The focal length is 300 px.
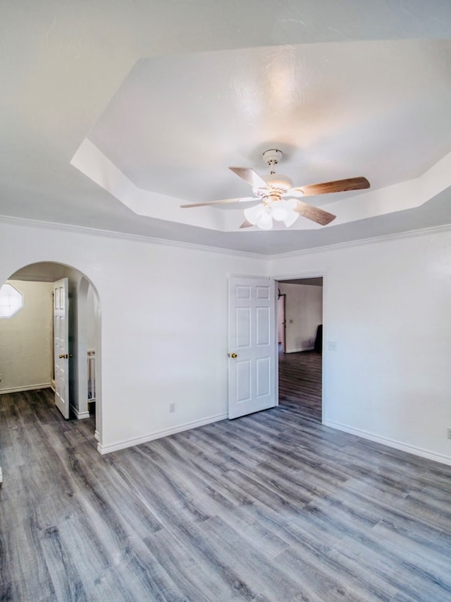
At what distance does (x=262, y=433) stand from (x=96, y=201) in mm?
3365

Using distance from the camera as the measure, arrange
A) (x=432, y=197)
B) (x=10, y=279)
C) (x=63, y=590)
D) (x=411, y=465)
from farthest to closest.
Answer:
(x=10, y=279), (x=411, y=465), (x=432, y=197), (x=63, y=590)

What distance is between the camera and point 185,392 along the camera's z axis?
13.2 ft

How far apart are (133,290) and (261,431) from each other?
98.8 inches

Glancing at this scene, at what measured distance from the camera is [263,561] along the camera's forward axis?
75.7 inches

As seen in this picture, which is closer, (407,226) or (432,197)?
(432,197)

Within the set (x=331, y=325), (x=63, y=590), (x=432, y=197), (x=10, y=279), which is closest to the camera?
(x=63, y=590)

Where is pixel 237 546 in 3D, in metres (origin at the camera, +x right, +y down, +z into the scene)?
(0.08, 1.71, 2.05)

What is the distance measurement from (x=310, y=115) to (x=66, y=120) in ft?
4.14

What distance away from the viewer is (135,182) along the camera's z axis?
2.61m

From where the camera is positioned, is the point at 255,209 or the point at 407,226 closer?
the point at 255,209

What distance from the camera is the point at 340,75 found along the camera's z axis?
1.41 m

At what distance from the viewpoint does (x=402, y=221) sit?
9.77 feet

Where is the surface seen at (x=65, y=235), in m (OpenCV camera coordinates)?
(-1.70, -0.69, 3.18)

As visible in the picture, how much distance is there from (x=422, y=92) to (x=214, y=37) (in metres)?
1.19

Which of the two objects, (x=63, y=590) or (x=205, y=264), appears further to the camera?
(x=205, y=264)

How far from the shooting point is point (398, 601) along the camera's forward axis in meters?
1.67

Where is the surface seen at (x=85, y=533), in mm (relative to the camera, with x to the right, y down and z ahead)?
(-1035, 1710, 2161)

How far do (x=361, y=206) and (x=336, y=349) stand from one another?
2007 mm

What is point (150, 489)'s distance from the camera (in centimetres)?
270

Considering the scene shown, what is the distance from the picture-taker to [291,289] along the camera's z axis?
11.0 metres

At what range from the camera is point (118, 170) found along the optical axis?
2360 millimetres

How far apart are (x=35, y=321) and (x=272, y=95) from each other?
6.29 metres
